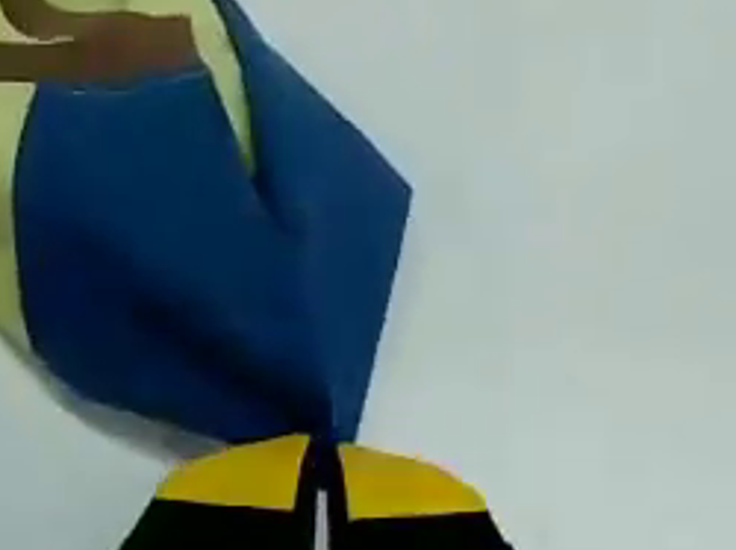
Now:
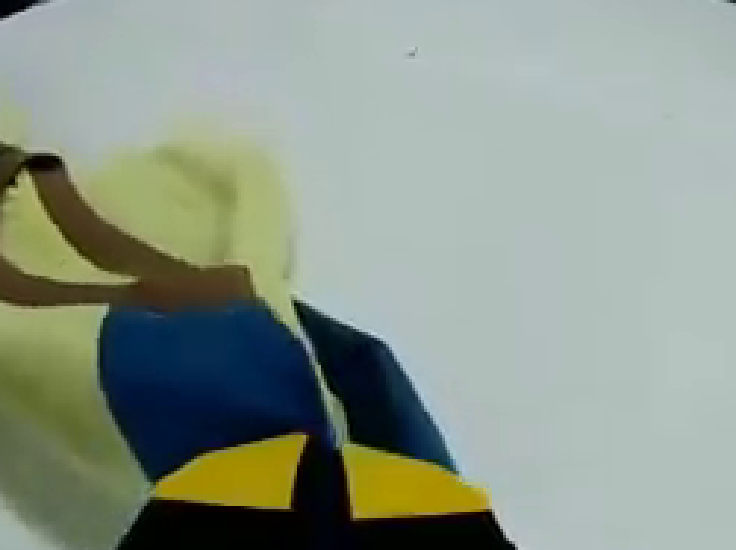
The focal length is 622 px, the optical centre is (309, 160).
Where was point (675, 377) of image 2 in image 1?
[659, 89]
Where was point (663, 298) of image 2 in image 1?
[638, 9]
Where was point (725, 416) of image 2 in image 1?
[718, 137]
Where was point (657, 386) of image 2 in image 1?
[640, 95]
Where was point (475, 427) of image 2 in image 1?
[433, 125]
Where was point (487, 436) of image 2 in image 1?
[448, 135]
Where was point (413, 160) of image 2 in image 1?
out of view
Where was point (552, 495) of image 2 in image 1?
[530, 205]
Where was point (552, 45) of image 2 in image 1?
out of view
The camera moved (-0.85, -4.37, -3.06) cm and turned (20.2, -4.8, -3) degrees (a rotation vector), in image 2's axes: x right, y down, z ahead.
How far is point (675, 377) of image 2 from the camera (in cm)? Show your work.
Same point in image 1: (659, 89)
Lens distortion: too large to triangulate
Depth by eye ≈ 23.2 cm
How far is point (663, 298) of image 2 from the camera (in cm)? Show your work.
Same point in image 1: (638, 9)
Lens distortion: too large to triangulate
Depth by eye ≈ 27.6 cm
